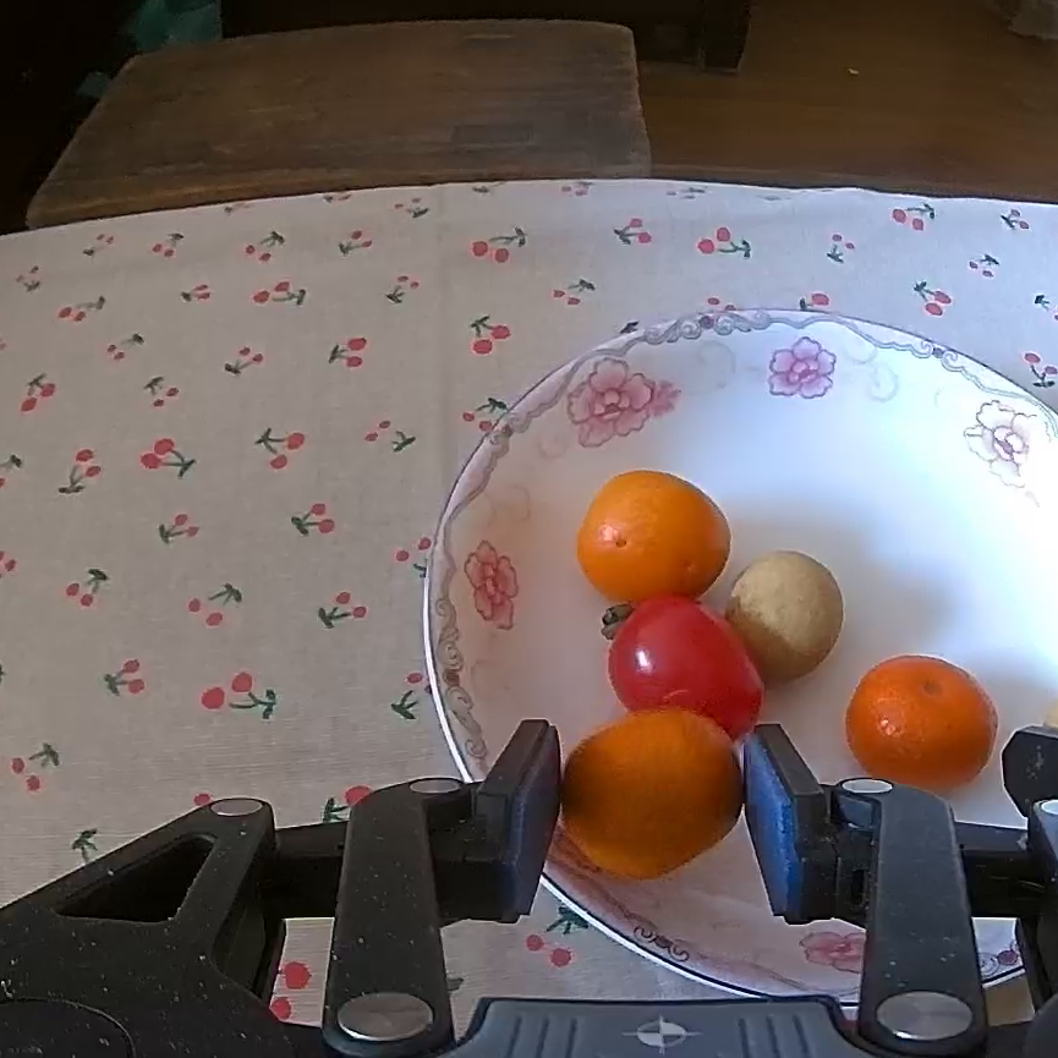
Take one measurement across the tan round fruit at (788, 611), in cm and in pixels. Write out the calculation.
True size: about 2.9 cm
Opposite edges: (755, 558), (820, 663)
Size in the image = sqrt((820 - 755)^2 + (663 - 558)^2) = 123 px
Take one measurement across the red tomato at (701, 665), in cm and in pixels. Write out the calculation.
True size: about 3.4 cm
Opposite edges: (612, 643), (762, 681)
Size in the image = sqrt((762 - 612)^2 + (681 - 643)^2) = 155 px
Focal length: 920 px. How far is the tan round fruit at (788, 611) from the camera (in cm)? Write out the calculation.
Distance from the camera = focal length * true size / size in the image = 920 * 2.9 / 123 = 21.7 cm
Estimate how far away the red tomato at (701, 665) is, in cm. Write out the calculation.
Distance from the camera = focal length * true size / size in the image = 920 * 3.4 / 155 = 20.2 cm
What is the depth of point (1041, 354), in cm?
31.4
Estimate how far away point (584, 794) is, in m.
0.142
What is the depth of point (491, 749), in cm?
18.0
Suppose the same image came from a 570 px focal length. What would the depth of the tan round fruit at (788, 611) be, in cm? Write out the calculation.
Distance from the camera = focal length * true size / size in the image = 570 * 2.9 / 123 = 13.4 cm
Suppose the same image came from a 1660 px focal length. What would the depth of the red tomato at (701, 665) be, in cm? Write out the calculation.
Distance from the camera = focal length * true size / size in the image = 1660 * 3.4 / 155 = 36.4 cm
